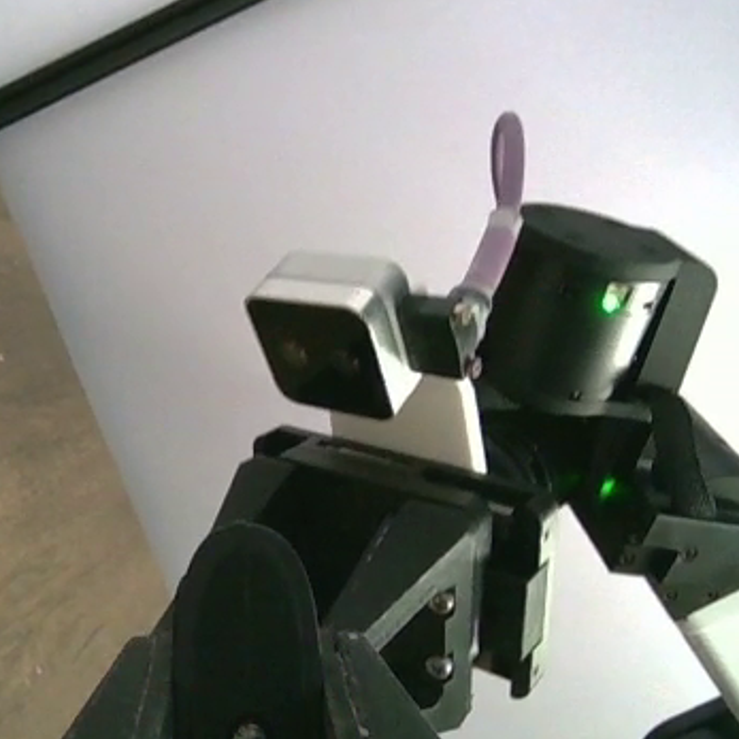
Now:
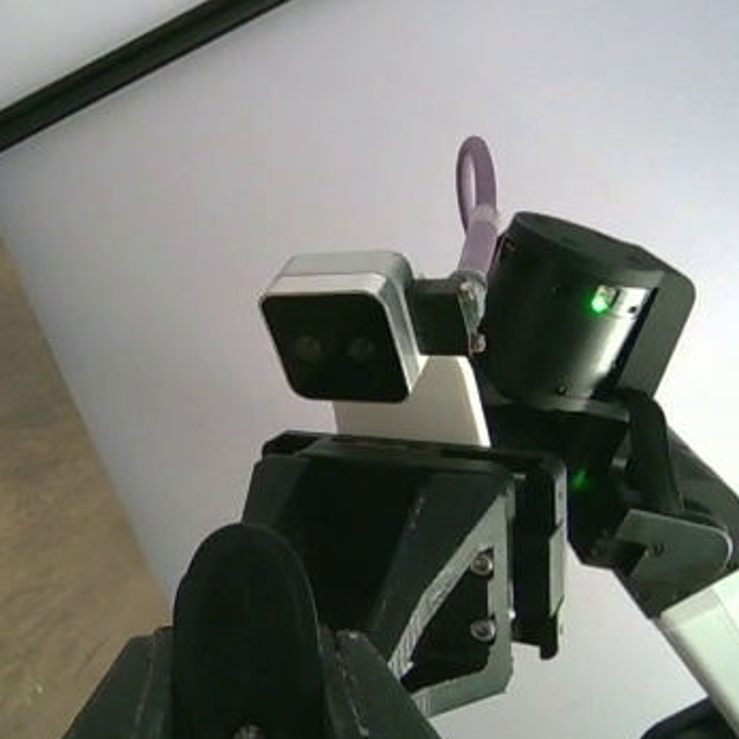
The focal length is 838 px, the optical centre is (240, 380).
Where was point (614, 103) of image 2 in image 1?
[639, 93]
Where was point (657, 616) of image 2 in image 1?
[682, 618]
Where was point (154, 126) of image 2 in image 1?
[169, 102]
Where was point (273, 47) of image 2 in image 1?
[293, 25]
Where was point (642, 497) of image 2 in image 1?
[670, 500]
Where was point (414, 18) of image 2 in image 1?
out of view
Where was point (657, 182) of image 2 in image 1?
[680, 175]
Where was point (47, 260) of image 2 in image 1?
[56, 236]
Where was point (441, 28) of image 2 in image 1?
[466, 11]
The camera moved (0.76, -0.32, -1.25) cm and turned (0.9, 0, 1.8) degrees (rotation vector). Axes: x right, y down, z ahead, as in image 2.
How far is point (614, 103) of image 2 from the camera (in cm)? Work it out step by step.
In image 1: (639, 93)
Lens distortion: small
With the camera's turn undone = (639, 93) rotated by (-0.9, 0, -1.8) degrees = (628, 95)
Shift in x = 628 - 614 = 14 px
Pixels from centre = 628 - 240 = 388 px
Depth = (focal length × move right - pixels from centre × move ahead) / shift = (838 × 0.76 - 388 × (-1.25)) / 14 = (636.88 - (-485)) / 14 = 1121.88 / 14 = 80.1 cm
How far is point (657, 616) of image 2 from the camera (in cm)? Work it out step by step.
In image 1: (682, 618)
Lens distortion: small
With the camera's turn undone = (682, 618) rotated by (-0.9, 0, -1.8) degrees = (691, 618)
Shift in x = 691 - 657 = 34 px
Pixels from centre = 691 - 240 = 451 px
Depth = (focal length × move right - pixels from centre × move ahead) / shift = (838 × 0.76 - 451 × (-1.25)) / 34 = (636.88 - (-563.75)) / 34 = 1200.63 / 34 = 35.3 cm
